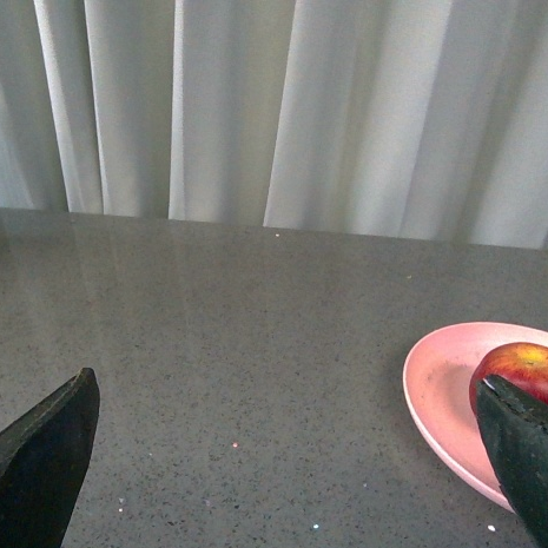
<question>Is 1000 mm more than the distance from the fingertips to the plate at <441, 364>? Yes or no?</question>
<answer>Yes.</answer>
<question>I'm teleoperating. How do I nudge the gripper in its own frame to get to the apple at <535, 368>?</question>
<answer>220 mm to the right, 163 mm down and 203 mm forward.</answer>
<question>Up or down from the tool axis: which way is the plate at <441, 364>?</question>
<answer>Down.</answer>
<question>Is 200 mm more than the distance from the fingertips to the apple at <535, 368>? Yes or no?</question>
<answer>No.</answer>
